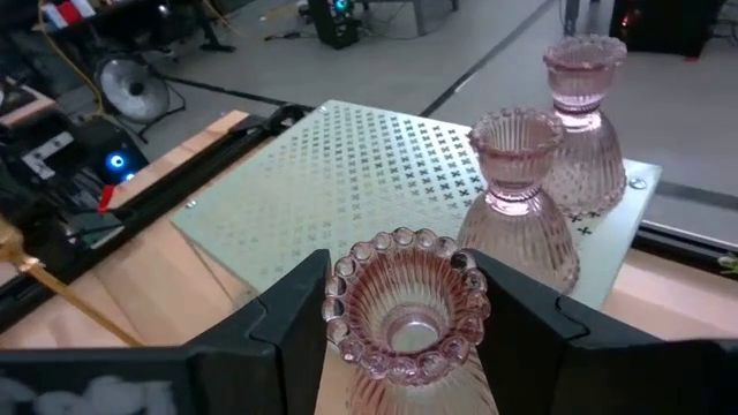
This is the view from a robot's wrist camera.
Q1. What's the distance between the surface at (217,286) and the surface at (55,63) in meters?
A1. 3.79

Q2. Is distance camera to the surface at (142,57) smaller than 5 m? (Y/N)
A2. Y.

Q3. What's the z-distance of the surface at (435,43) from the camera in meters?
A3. 3.08

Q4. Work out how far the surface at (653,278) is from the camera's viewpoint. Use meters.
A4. 0.33

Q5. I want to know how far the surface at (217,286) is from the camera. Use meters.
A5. 0.45

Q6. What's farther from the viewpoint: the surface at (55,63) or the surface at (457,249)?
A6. surface at (55,63)

